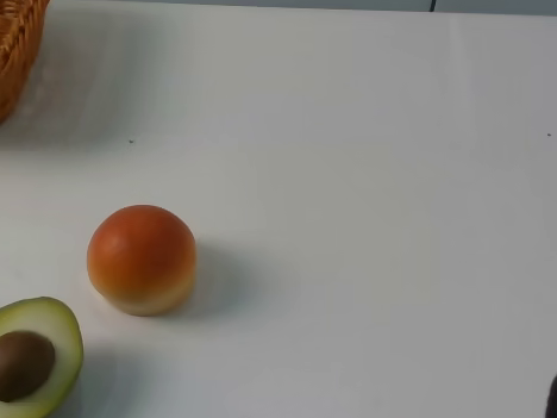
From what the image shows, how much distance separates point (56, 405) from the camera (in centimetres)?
36.0

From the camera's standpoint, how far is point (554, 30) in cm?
64.4

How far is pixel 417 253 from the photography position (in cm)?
47.1

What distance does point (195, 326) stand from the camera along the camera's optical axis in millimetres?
427

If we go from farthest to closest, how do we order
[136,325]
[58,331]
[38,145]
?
[38,145] → [136,325] → [58,331]

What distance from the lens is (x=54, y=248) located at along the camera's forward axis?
0.464 m

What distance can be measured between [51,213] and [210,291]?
0.420 feet

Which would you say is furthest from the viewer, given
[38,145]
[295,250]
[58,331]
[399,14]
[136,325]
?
[399,14]

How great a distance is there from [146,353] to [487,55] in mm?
387

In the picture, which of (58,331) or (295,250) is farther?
(295,250)

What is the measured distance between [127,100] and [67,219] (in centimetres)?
13.0

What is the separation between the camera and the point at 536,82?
0.595m

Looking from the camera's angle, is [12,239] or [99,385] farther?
[12,239]

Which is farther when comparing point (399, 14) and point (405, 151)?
point (399, 14)

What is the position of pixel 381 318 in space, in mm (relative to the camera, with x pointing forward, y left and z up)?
(436, -62, -66)

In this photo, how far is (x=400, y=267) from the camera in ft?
1.519

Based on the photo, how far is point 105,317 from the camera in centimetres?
42.9

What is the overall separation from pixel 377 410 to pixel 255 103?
270 mm

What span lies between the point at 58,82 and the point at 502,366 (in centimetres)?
39.6

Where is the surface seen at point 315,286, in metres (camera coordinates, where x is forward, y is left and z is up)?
(0.450, -0.023, -0.048)

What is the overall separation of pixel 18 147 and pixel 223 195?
16.1 centimetres

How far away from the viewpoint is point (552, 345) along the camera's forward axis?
1.403ft

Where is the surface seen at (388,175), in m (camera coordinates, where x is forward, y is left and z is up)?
(0.518, -0.078, 0.024)
